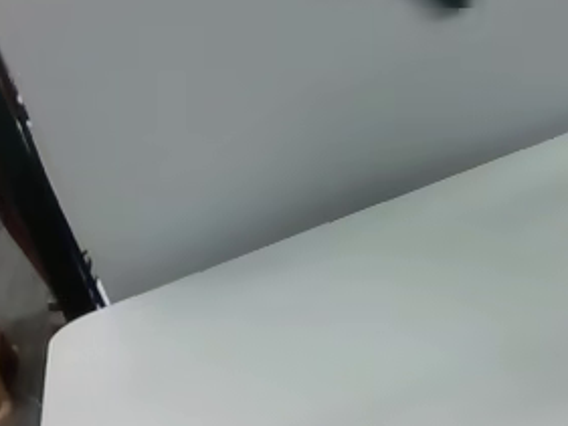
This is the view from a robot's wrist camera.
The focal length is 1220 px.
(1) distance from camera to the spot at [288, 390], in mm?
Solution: around 651 millimetres
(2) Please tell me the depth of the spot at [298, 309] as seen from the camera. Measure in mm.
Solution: around 735 millimetres
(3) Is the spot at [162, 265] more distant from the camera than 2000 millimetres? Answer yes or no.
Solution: no
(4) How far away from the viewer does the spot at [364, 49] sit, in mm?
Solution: around 836 millimetres
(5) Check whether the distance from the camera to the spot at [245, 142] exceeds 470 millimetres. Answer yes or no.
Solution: yes
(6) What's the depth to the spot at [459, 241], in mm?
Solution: around 746 millimetres
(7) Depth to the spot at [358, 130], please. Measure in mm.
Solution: around 858 millimetres
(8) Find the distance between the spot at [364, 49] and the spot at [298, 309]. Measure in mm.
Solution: around 204 millimetres
